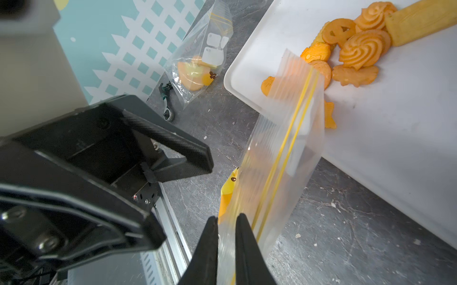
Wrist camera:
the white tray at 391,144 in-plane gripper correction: 0.176 m right, 0.006 m up
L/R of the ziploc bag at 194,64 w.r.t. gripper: left
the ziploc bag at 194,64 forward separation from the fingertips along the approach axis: 0.285 m
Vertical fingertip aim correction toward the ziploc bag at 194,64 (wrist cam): up
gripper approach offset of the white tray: 0.088 m
